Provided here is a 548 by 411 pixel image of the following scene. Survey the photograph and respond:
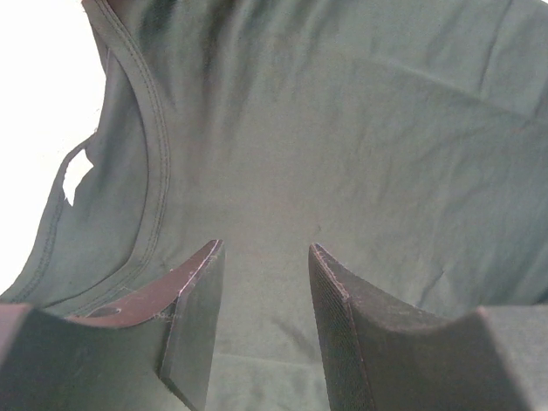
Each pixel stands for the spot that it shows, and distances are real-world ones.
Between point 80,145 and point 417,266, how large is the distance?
0.297 meters

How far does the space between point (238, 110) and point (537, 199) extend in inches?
12.44

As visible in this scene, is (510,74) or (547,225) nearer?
(510,74)

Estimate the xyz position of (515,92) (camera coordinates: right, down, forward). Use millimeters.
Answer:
(220, -103, 312)

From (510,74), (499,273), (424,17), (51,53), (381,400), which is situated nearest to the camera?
(381,400)

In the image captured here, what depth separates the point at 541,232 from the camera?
14.17 inches

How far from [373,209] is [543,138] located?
19.2 cm

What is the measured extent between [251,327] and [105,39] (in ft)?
0.777

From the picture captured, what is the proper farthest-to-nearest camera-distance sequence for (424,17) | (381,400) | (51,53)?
1. (424,17)
2. (51,53)
3. (381,400)

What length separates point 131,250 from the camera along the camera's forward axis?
0.802ft

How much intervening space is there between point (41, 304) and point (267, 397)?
0.202 m

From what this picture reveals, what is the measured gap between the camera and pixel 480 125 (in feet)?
1.014

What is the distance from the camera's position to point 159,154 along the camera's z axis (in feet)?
0.775

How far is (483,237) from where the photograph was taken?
0.339 meters

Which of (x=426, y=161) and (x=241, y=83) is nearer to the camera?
(x=241, y=83)

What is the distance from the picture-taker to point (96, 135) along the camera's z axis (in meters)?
0.223

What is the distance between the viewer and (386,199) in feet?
0.975

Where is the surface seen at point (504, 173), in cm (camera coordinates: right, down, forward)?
(22.1, -3.1, 32.9)

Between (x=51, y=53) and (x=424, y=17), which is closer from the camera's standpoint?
(x=51, y=53)

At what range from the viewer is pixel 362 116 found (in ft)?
0.901

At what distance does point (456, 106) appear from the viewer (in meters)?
0.298

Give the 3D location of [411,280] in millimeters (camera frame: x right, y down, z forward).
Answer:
(130, 71, 324)

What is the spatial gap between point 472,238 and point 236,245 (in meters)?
0.233
